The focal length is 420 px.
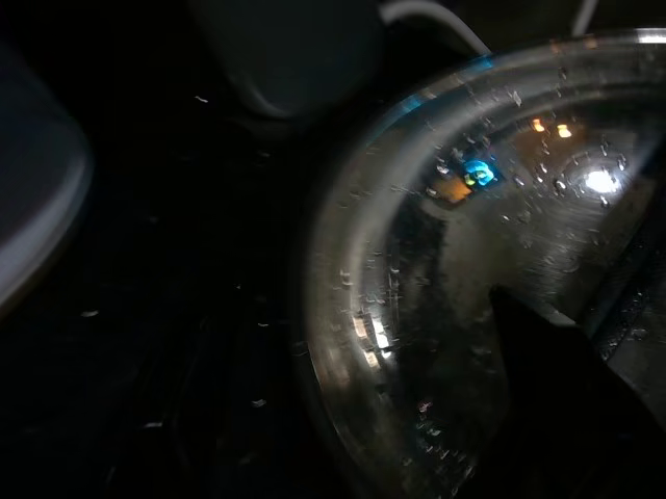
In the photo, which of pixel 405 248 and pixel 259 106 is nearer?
pixel 405 248

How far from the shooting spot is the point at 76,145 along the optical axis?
11.38 inches

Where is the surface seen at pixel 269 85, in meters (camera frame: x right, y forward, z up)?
(-0.043, 0.291, 0.118)

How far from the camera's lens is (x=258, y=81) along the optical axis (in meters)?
0.293

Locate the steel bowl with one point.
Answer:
(468, 259)

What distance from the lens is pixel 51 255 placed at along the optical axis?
0.257 metres

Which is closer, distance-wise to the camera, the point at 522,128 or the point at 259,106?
the point at 522,128

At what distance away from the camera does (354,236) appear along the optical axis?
14.9 cm

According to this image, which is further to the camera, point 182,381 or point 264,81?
point 264,81

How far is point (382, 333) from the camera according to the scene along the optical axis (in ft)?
0.454

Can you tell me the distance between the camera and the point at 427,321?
0.140 metres

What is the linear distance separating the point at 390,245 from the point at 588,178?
0.249 ft

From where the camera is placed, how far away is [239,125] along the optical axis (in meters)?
0.302

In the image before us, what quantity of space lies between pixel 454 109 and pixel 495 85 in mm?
18

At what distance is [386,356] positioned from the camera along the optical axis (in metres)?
0.133

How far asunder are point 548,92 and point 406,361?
0.118m

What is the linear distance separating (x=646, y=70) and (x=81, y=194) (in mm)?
310

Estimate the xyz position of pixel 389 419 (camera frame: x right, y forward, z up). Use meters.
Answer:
(0.017, 0.119, -0.048)
